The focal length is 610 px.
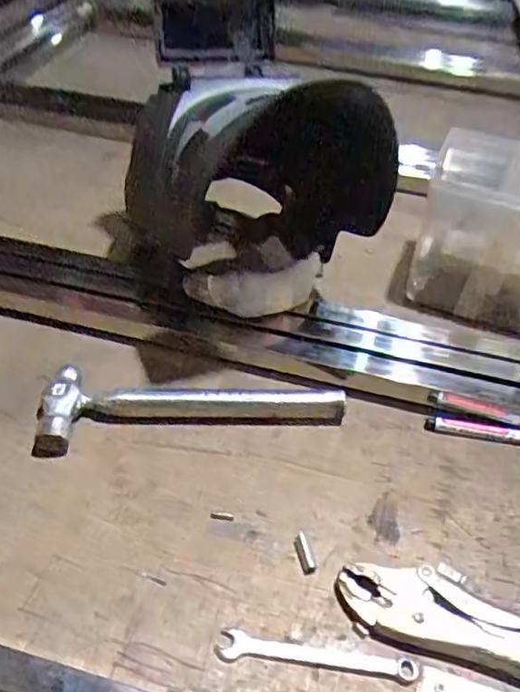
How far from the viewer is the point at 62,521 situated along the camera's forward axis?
1.566 feet

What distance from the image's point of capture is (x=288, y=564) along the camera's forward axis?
1.520ft

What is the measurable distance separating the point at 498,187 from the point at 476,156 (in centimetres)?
12.8

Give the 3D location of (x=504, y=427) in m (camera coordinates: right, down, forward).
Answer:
(0.228, 0.076, 0.561)

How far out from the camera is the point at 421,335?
2.001 ft

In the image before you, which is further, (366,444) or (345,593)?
(366,444)

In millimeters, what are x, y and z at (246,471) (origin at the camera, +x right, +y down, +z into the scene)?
(-11, 109, 521)

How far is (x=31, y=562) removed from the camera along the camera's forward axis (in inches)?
17.80

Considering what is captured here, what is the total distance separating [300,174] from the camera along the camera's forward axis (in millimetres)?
595

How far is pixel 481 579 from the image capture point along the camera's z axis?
46.3cm

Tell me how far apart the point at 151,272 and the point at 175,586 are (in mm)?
300

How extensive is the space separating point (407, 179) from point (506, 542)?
0.524 m

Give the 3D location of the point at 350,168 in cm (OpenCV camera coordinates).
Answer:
(8.2, -16.0, 55.5)

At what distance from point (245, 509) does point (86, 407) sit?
17.0cm

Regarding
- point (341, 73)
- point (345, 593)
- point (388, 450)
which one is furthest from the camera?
point (341, 73)

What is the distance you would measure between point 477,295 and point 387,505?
0.871 feet

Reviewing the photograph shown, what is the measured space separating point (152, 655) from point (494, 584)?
0.262m

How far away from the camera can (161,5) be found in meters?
0.545

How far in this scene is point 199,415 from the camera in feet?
1.805

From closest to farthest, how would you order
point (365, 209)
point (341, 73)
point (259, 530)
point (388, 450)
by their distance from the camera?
point (259, 530) < point (388, 450) < point (365, 209) < point (341, 73)

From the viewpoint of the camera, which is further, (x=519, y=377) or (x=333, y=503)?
(x=519, y=377)

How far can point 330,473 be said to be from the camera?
0.527 metres

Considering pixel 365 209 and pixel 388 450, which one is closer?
pixel 388 450
